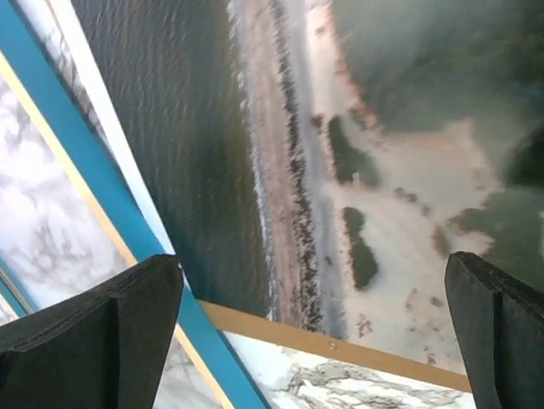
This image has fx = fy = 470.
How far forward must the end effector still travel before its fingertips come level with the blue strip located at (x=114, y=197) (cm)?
I'd say 11.7 cm.

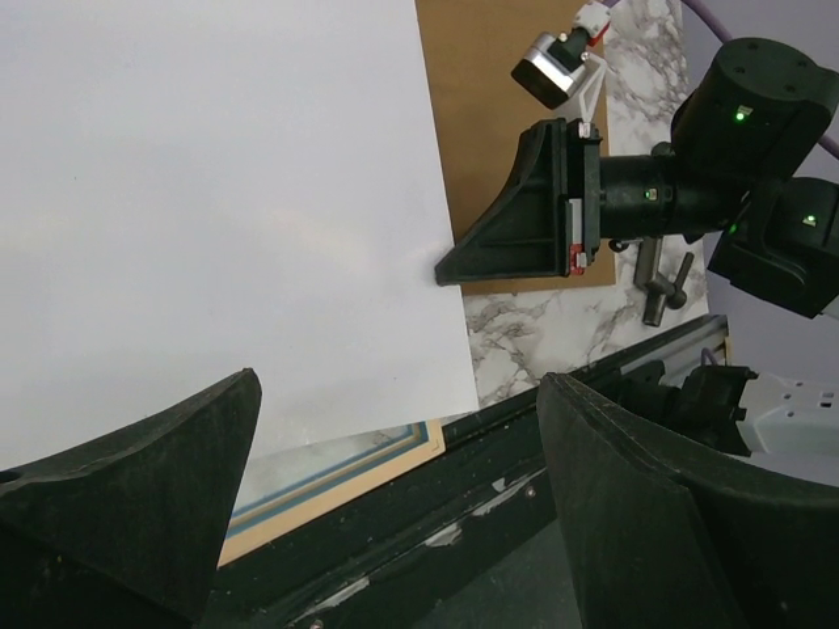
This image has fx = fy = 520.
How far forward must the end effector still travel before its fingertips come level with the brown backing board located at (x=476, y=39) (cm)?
I'd say 41.5 cm.

